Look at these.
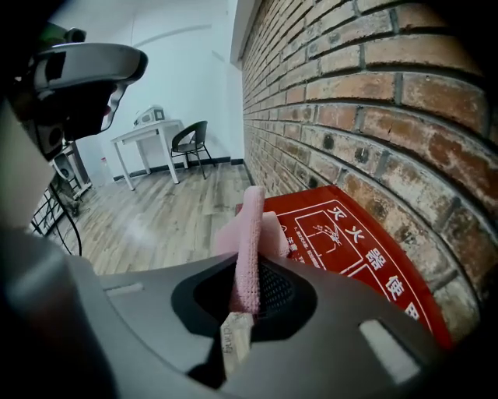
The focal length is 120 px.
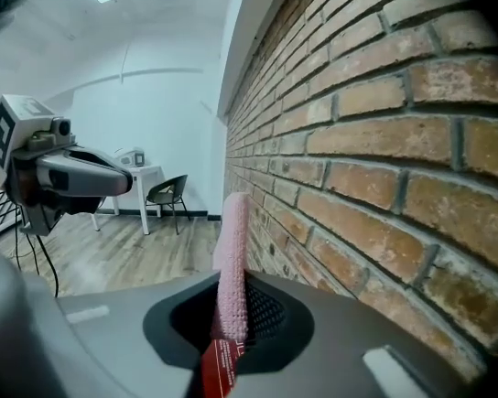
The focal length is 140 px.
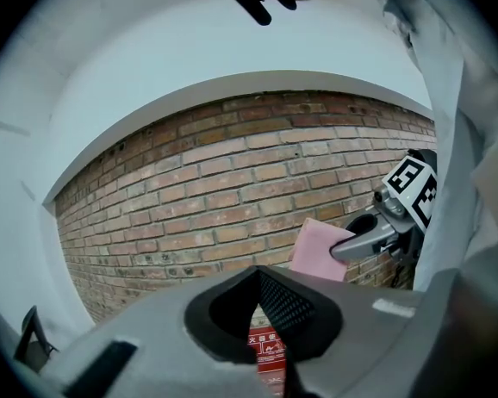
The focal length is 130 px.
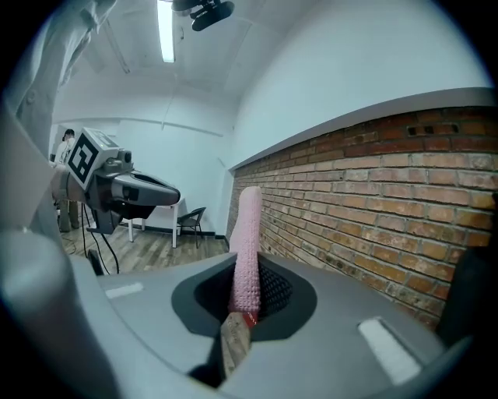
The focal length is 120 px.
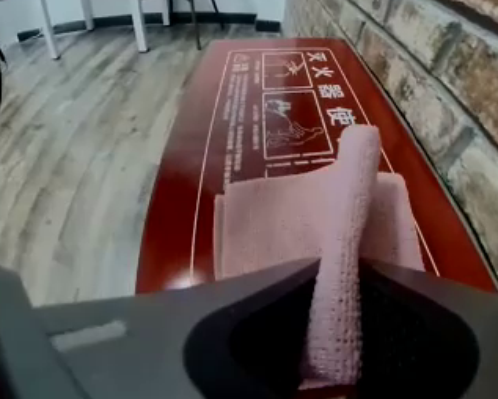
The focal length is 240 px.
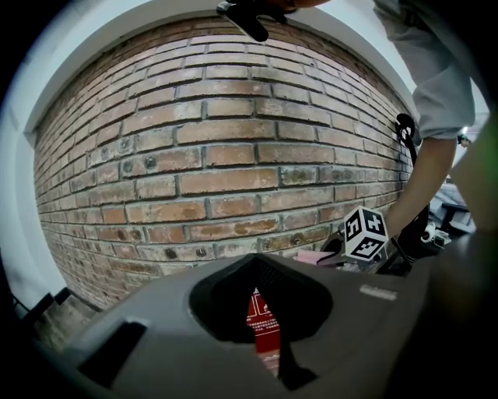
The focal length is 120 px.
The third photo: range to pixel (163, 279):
43.3 cm
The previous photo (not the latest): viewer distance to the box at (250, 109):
19.0 cm
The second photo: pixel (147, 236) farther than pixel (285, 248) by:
98.0 cm
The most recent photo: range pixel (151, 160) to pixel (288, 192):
34.6 cm
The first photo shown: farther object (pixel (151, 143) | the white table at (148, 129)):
pixel (151, 143)
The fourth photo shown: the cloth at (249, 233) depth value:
10.0 cm
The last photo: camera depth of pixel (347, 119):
29.0 cm
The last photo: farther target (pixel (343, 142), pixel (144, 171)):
pixel (343, 142)
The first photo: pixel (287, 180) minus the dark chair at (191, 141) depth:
-109.6 cm
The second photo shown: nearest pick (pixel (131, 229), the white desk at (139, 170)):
the white desk at (139, 170)
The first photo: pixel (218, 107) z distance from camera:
137.1 cm
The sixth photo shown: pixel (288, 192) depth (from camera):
29.2 cm
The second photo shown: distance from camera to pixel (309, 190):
26.1 cm
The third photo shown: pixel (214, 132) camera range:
44.0 cm
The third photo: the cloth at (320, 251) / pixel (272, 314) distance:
14.1 cm
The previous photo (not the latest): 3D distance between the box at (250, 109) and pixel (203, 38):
172.4 cm
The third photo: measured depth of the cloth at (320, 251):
18.2 cm
